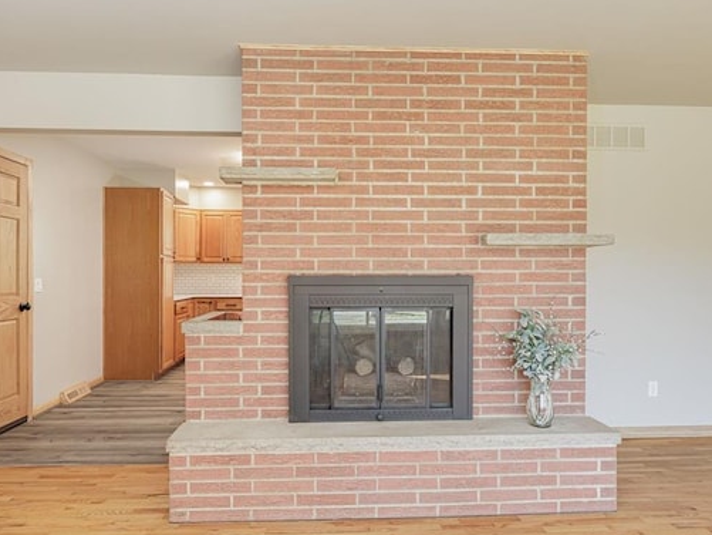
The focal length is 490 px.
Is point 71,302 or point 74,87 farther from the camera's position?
point 71,302

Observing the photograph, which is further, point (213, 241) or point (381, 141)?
point (213, 241)

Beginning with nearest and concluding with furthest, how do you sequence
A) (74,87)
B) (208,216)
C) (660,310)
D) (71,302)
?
(74,87)
(660,310)
(71,302)
(208,216)

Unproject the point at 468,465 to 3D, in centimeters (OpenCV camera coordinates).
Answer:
(55, 98, 242)

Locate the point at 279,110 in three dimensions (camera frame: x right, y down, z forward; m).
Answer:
(-0.41, -0.84, 2.64)

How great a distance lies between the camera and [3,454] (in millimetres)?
3236

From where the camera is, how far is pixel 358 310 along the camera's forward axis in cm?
264

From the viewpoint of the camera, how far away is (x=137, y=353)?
5.40 meters

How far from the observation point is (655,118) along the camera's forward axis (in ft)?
11.8

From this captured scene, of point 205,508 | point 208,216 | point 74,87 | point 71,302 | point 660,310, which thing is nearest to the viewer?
point 205,508

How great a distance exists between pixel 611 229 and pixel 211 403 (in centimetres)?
297

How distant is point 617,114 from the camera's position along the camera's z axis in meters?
3.58

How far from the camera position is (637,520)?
238cm

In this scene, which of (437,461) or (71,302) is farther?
(71,302)

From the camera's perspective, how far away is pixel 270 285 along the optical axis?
103 inches

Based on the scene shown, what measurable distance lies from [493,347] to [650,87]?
205 cm

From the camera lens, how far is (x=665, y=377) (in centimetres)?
361

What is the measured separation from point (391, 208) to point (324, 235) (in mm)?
389

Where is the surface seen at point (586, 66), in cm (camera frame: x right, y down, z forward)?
(127, -111, 274)

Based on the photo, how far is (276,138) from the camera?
2.64m

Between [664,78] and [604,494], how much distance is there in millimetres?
2479

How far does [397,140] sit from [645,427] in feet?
9.20

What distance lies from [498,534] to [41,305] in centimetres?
403
